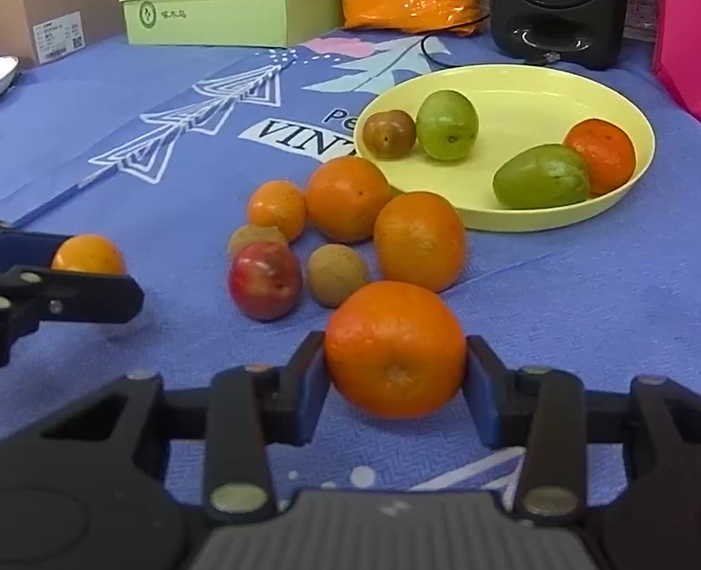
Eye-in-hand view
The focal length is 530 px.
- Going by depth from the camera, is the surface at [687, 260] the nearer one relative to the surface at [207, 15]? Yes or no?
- Yes
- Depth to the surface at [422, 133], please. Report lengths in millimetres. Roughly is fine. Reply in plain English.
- The distance between the lens and the surface at [422, 133] is 296 millimeters.
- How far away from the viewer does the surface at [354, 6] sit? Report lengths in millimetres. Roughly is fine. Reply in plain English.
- The scene depth at the surface at [354, 6] is 493 millimeters.
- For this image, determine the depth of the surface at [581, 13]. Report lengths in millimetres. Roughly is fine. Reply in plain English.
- From the viewpoint of this photo, the surface at [581, 13] is 367 millimeters away.
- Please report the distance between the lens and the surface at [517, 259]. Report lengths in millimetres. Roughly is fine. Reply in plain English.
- Looking through the camera, the surface at [517, 259] is about 234 millimeters away.
